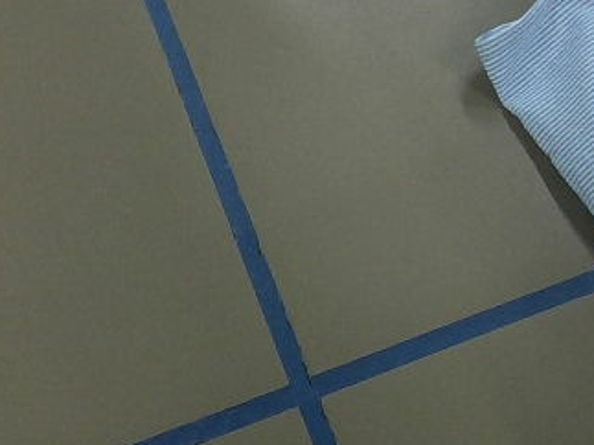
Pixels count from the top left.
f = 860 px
[request] How much distance separates the camera from the point at column 13, row 214?
[reply] Depth: 0.399 m.
[request] how about the point at column 151, row 241, is it farther than 0.9 m from the camera
[reply] No.
[request] Say the depth of the point at column 545, row 236.
[reply] 0.396 m.
